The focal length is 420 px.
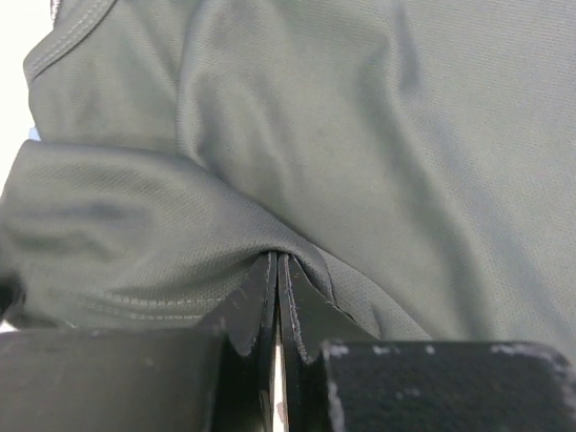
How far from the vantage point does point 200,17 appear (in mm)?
170

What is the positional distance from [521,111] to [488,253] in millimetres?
57

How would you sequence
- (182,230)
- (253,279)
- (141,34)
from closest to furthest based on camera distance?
(253,279), (182,230), (141,34)

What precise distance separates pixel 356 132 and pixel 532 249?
8.1cm

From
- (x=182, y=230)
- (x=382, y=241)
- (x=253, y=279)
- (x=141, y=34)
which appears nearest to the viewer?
(x=253, y=279)

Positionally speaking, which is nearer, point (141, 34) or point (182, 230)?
point (182, 230)

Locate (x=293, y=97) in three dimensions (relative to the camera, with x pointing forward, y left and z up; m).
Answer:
(0.178, -0.002, 0.051)

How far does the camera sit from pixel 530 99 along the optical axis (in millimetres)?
160

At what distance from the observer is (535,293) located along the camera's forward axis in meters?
0.157

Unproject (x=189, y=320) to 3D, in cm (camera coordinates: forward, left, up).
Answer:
(14.9, 3.6, -3.8)

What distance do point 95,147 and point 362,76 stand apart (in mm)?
113

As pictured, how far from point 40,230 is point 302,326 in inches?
4.79

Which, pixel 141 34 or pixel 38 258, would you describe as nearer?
pixel 38 258

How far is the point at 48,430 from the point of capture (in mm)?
29

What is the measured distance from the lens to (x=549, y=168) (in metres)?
0.158

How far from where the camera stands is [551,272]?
0.157 meters

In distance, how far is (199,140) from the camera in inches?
6.61

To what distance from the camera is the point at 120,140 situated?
193mm

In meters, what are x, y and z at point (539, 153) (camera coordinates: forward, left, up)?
(0.159, -0.097, 0.024)

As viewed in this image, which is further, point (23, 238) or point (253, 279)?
point (23, 238)

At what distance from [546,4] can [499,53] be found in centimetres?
2.4

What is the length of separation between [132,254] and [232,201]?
0.134ft

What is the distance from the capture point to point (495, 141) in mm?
162
